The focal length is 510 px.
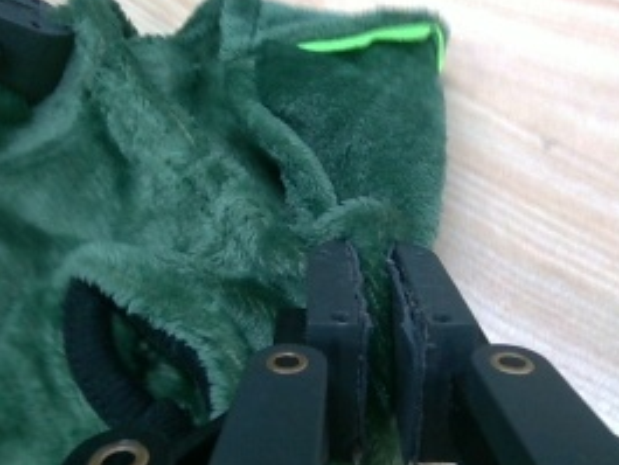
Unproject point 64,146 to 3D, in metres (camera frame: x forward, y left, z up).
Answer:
(0.130, 0.061, 0.022)

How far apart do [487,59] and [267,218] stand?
0.109 metres

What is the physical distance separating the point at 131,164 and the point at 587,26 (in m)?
0.150

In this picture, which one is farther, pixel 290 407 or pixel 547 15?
pixel 547 15

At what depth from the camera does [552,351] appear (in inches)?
4.77

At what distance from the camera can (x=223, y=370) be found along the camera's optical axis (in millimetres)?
79

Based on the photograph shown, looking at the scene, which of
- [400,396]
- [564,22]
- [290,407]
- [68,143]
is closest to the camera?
[290,407]

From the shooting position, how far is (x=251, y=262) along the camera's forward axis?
0.095 metres

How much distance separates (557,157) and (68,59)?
0.145 meters

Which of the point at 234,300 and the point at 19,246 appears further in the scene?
the point at 19,246

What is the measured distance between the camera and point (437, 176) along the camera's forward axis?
11.4 cm

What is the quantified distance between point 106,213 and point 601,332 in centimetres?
12.4

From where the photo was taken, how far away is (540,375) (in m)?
0.065

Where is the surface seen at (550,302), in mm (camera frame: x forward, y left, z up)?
(127, -61, -18)

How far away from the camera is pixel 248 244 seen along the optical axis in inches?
3.78

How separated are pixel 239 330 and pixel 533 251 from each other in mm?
87

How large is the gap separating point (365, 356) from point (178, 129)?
8.2 cm

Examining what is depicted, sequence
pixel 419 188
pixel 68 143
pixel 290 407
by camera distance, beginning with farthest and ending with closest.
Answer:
1. pixel 68 143
2. pixel 419 188
3. pixel 290 407

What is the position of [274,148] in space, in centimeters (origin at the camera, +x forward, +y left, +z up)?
(11.8, 0.8, 1.9)

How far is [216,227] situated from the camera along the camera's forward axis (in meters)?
0.104

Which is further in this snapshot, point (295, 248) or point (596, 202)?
point (596, 202)

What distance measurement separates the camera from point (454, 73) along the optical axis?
0.166 metres

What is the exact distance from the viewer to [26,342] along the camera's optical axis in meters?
0.097
